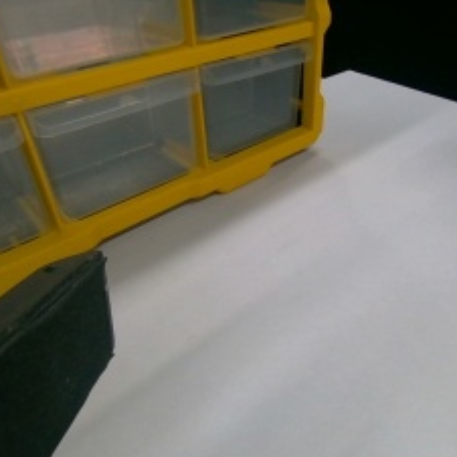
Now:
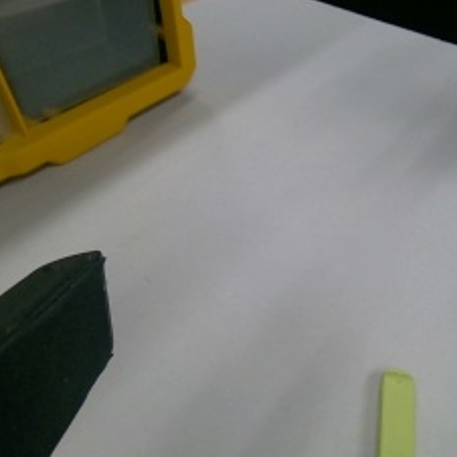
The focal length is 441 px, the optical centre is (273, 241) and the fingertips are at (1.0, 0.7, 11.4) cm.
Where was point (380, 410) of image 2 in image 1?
out of view
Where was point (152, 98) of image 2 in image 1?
[290, 151]
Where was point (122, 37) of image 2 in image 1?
[268, 107]
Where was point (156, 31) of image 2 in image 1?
[297, 103]
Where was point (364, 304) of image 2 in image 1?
out of view
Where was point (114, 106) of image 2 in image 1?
[263, 154]
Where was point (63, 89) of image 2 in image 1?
[223, 142]
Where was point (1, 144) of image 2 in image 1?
[188, 174]
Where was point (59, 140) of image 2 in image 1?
[227, 175]
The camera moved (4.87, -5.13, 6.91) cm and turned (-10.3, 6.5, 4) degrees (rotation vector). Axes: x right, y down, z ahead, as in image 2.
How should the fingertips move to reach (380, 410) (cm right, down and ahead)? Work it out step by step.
Match in image 1: out of view, so can't triangulate
Estimated depth ≈ 18.3 cm
Right of the camera = (x - centre x) * depth / focal length = (380 - 273) * 18.3 / 441 = 4.4 cm
Down from the camera = (y - centre y) * depth / focal length = (410 - 241) * 18.3 / 441 = 7.0 cm
Offset = (right, down, depth) - fingertips = (4.4, 7.0, 18.3) - (1.0, 0.7, 11.4) = (3.4, 6.3, 6.9) cm
Is that point where the fingertips would close? no
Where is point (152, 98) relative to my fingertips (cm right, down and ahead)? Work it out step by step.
Match in image 1: (290, 151)
Lens distortion: small
With the camera's turn undone = (290, 151) rotated by (10.3, -6.5, -4) degrees = (230, 65)
Shift in x = 230 - 152 = 78 px
Pixels from centre = 230 - 273 = -43 px
Depth = (focal length * move right - pixels from centre * move ahead) / shift = (441 * 4.87 - (-43) * 6.91) / 78 = (2147.67 - (-297.13)) / 78 = 2444.8 / 78 = 31.3 cm
Right of the camera = (x - centre x) * depth / focal length = (152 - 273) * 31.3 / 441 = -8.6 cm
Down from the camera = (y - centre y) * depth / focal length = (98 - 241) * 31.3 / 441 = -10.1 cm
Offset = (right, down, depth) - fingertips = (-8.6, -10.1, 31.3) - (1.0, 0.7, 11.4) = (-9.6, -10.8, 19.9) cm
Is that point where the fingertips would close? no
